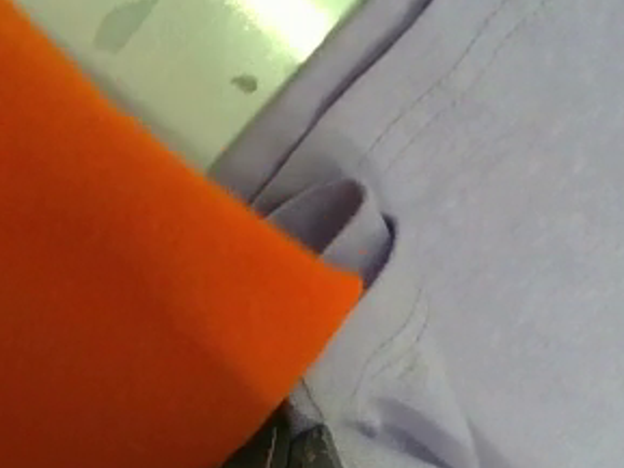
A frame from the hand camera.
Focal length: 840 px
The distance from the camera to the surface at (124, 22) is 15.7 centimetres.
Taking depth into account, the surface at (437, 251) and the surface at (210, 451) are 8.7 centimetres apart.
The Euclidean distance from the surface at (536, 167) to the surface at (225, 428) measures 10.4 centimetres.
As far as I can tell, the surface at (536, 167) is 19.3 centimetres from the camera.
The vector from the surface at (124, 22) to the surface at (195, 223) has a length of 5.7 centimetres.
Of the surface at (437, 251) and the surface at (225, 428), nearest the camera position is the surface at (225, 428).
